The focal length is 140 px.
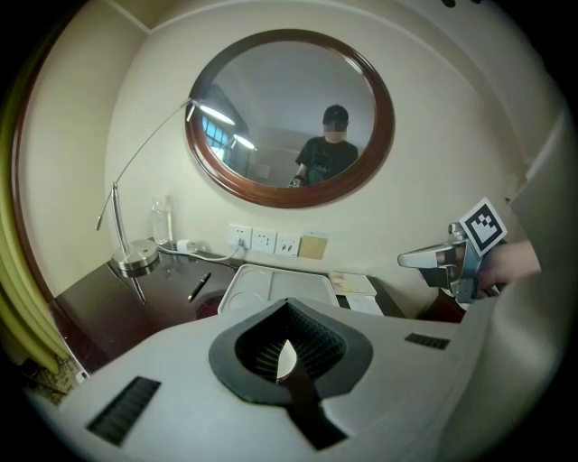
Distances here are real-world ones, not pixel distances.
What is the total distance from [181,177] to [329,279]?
727 millimetres

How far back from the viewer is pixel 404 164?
16.83 inches

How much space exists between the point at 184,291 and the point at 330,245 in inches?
20.70

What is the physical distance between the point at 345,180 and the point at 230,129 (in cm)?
44.8

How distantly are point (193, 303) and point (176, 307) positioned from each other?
4.7 centimetres

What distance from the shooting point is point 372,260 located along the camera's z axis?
1.795ft

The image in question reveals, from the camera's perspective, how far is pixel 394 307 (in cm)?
38.0

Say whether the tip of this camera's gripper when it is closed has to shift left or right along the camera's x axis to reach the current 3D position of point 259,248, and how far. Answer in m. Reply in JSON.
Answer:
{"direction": "left", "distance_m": 0.117}

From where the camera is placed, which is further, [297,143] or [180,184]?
[180,184]

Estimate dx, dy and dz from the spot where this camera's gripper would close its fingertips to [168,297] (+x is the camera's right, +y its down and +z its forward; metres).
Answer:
(-0.334, 0.136, 0.171)

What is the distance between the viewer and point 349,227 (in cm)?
50.9

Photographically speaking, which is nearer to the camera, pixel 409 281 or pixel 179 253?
pixel 179 253

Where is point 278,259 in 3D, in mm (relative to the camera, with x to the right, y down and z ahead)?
(-34, 126, 550)

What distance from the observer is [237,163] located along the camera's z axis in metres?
0.44

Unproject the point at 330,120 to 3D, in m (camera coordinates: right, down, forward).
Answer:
(0.153, -0.379, 0.389)

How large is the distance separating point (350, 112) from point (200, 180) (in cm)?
62.4

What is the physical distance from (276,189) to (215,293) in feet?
1.26

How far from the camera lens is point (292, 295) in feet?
1.28

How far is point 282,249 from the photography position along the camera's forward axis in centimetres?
53.1

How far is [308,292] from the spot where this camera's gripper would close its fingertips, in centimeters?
34.1

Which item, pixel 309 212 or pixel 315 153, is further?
pixel 309 212

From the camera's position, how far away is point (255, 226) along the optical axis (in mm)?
513

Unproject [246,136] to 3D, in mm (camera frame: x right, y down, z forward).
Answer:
(-142, -322, 413)

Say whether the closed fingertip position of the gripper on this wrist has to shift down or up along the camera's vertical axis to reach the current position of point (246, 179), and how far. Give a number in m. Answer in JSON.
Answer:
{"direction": "up", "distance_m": 0.227}

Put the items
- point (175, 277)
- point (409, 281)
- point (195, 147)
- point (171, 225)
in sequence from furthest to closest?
point (409, 281) > point (171, 225) > point (195, 147) > point (175, 277)

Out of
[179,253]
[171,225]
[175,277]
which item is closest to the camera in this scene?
[175,277]

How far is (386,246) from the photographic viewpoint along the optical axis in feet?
1.74
